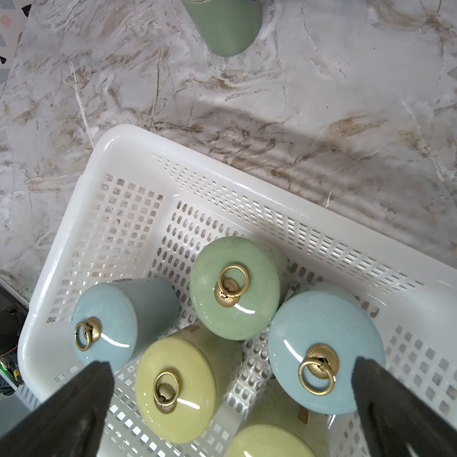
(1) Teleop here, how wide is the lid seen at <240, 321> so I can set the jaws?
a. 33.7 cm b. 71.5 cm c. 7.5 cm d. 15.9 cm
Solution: c
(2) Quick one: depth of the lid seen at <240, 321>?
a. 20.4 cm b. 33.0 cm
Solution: a
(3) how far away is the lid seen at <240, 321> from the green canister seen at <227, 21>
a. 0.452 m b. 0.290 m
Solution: b
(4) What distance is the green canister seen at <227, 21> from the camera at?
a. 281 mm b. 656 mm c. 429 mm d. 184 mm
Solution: a
